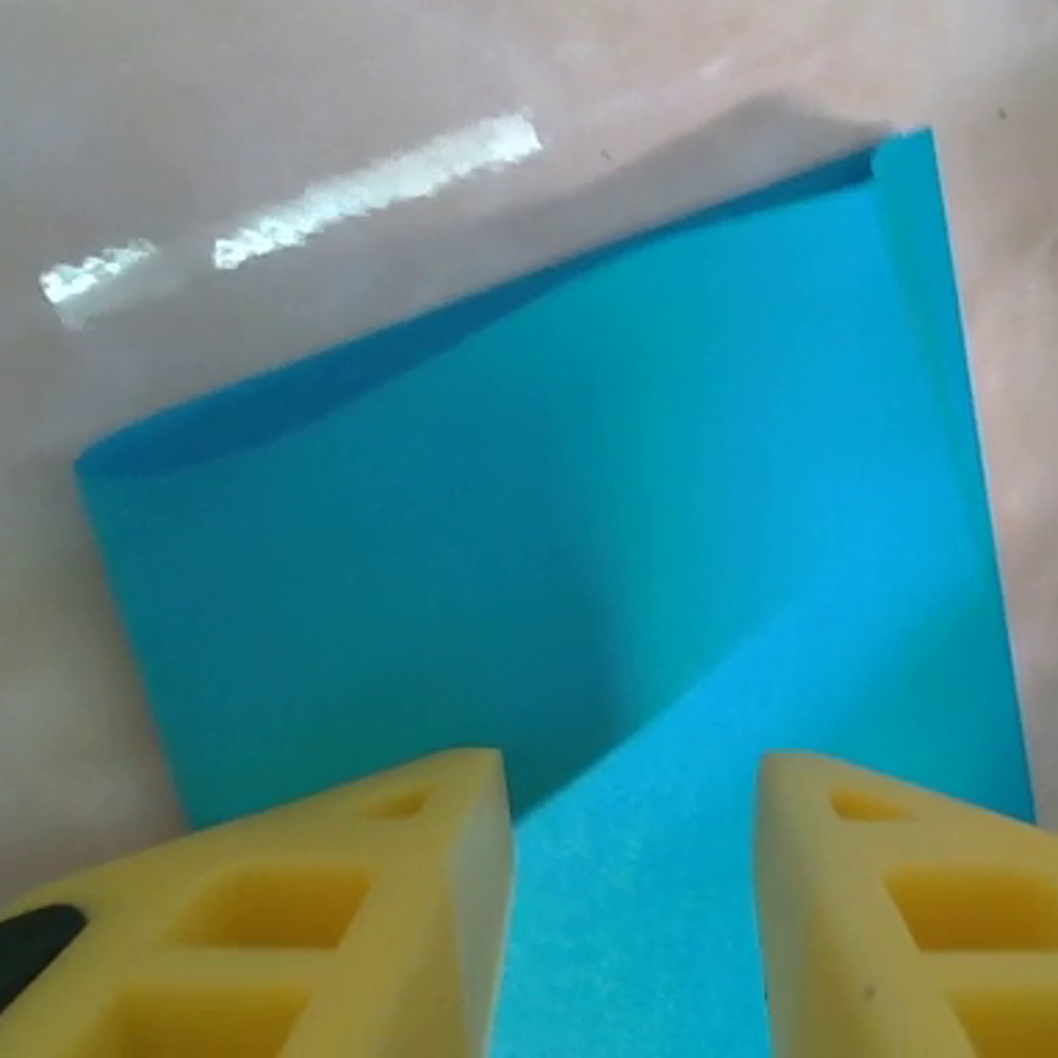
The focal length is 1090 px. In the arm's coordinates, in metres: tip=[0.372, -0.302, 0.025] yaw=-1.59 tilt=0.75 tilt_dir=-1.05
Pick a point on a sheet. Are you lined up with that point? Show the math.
Sheet: at (585, 477)
Spot straight below the gripper: (574, 769)
Error right in the picture ≈ 0.000 m
Error up in the picture ≈ 0.027 m
Picture right, in the arm's axes = (cos(yaw), sin(yaw)) = (cos(-1.59), sin(-1.59)) = (-0.019, -1.000)
Picture up, in the arm's axes = (-sin(yaw), cos(yaw)) = (1.000, -0.019)
Move = error right * picture right + error up * picture up = 0.000 * (-0.019, -1.000) + 0.027 * (1.000, -0.019) = (0.027, -0.001) m
Target = tip + move = (0.372, -0.302) + (0.027, -0.001) = (0.399, -0.303) m
Distance to move = sqrt(0.027^2 + (-0.001)^2) = 0.027 m
Lined up (within 0.02 m)? 0.027 >= 0.02, so no
